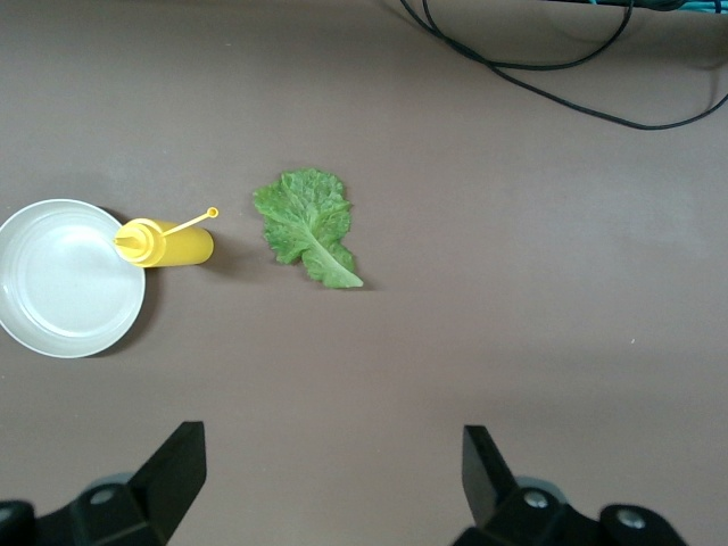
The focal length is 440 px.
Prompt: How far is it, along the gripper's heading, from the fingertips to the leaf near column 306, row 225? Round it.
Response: Looks like 0.39 m.

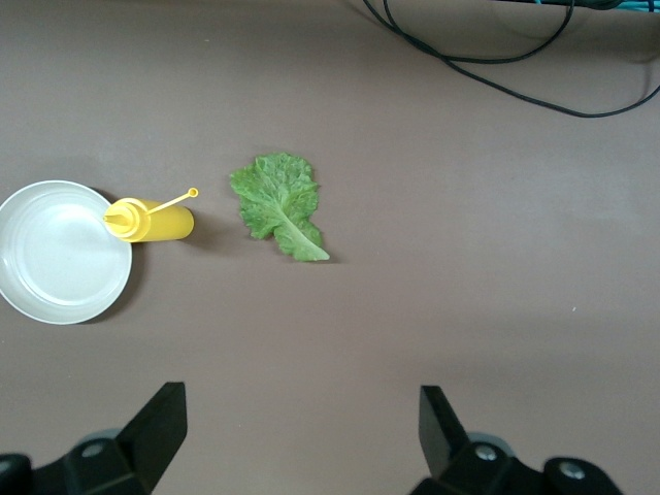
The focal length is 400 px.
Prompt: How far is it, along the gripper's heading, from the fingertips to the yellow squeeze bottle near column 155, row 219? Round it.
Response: Looks like 0.28 m.

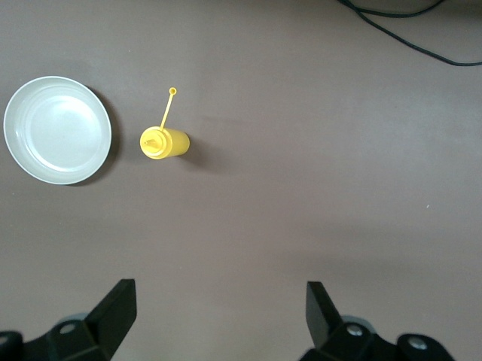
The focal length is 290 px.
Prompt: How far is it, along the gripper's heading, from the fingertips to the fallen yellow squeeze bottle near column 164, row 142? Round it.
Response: Looks like 0.26 m.

